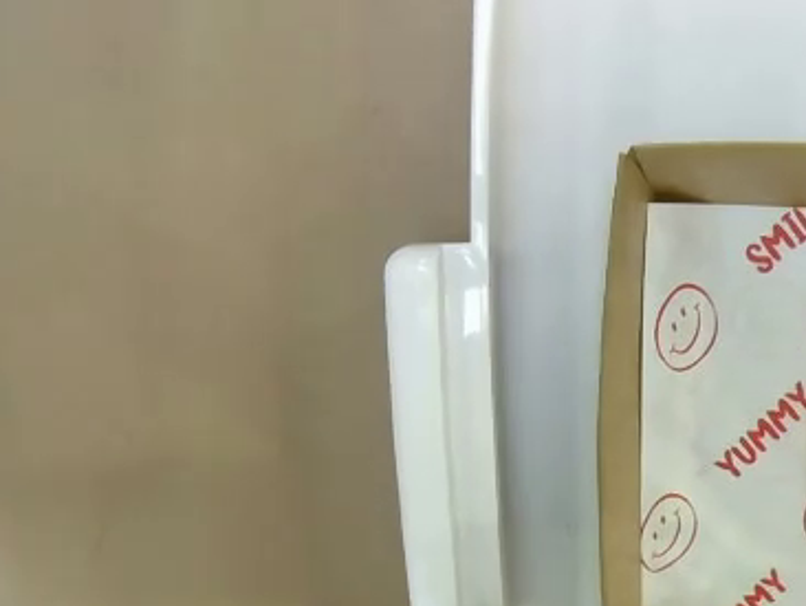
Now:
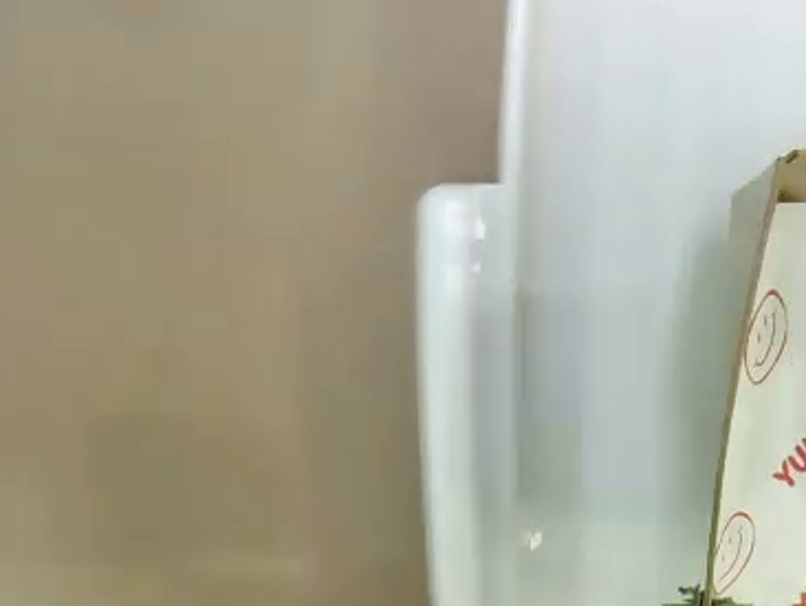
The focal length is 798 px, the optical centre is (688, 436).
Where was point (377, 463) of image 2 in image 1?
[362, 528]
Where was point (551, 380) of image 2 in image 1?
[531, 440]
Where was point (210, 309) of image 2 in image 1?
[187, 373]
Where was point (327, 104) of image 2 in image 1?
[290, 159]
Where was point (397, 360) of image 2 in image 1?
[376, 422]
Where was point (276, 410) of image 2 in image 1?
[258, 475]
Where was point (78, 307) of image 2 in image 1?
[61, 372]
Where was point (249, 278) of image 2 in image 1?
[224, 341]
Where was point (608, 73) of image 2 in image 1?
[577, 111]
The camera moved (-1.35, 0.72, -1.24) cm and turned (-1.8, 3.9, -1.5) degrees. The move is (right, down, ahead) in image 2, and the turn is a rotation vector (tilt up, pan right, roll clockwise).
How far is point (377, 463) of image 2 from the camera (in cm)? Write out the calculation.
Match in image 1: (362, 528)
Lens distortion: too large to triangulate
Estimated depth ≈ 18.1 cm
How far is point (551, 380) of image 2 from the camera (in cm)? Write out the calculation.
Match in image 1: (531, 440)
Lens distortion: small
Corrected for the turn = (531, 440) rotated by (1.8, -3.9, 1.5) degrees = (474, 410)
Disparity in x = 474 − 551 = -77 px
Pixels from centre = 474 − 688 = -214 px
Depth = (focal length × move right − pixels from centre × move ahead) ÷ disparity = (798 × (-1.35) − (-214) × (-1.24)) ÷ (-77) = (-1077.3 − 265.36) ÷ (-77) = -1342.66 ÷ (-77) = 17.4 cm
